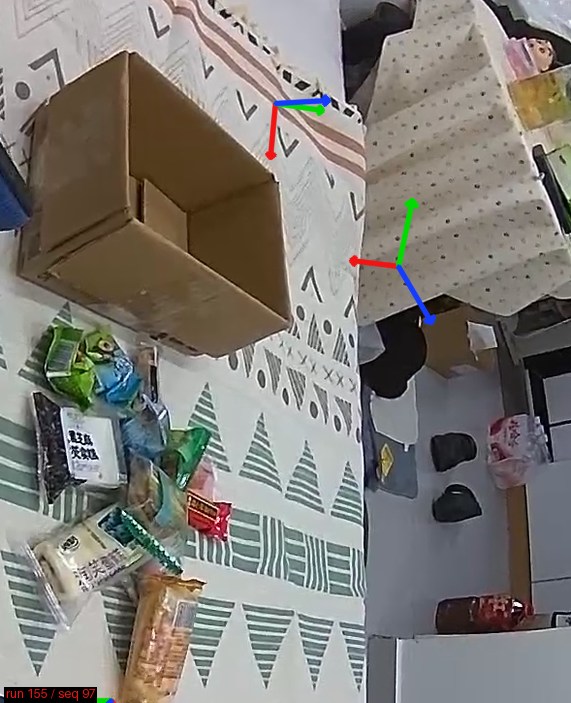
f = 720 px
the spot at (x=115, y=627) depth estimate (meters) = 0.5
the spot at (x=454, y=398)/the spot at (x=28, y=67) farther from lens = spot at (x=454, y=398)
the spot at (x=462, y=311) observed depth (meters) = 2.4
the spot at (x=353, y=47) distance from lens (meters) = 1.7
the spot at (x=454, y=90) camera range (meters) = 1.1
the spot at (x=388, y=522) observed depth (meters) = 1.9
